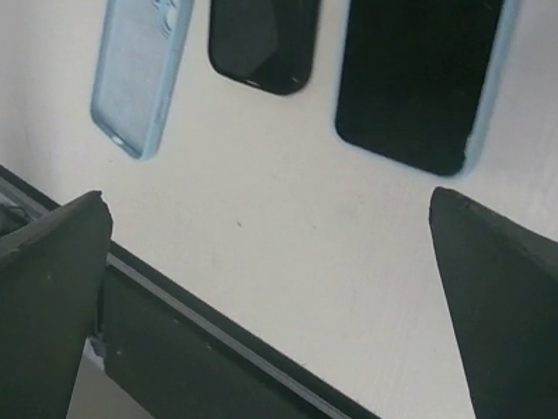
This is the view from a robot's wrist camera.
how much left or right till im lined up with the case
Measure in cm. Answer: Measured sideways from the fingers, the position of the case is 9.7 centimetres left.
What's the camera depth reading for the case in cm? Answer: Along the camera's viewing axis, the case is 40.5 centimetres out.
